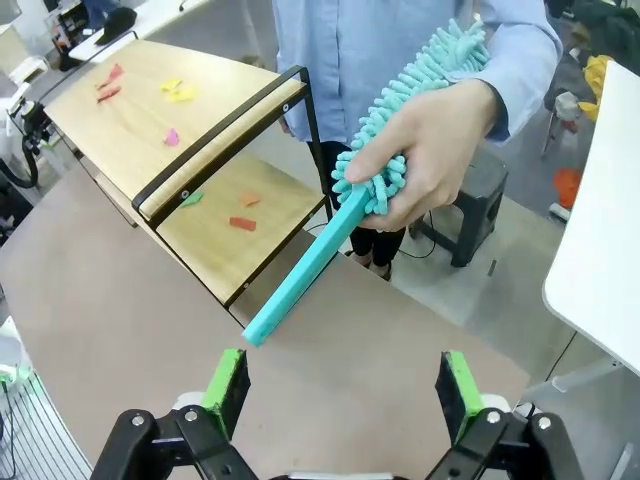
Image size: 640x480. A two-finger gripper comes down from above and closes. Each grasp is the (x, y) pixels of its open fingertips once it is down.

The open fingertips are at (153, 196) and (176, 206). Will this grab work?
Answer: No

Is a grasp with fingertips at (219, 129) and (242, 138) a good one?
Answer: Yes

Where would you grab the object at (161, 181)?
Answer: [[205, 129], [219, 173]]

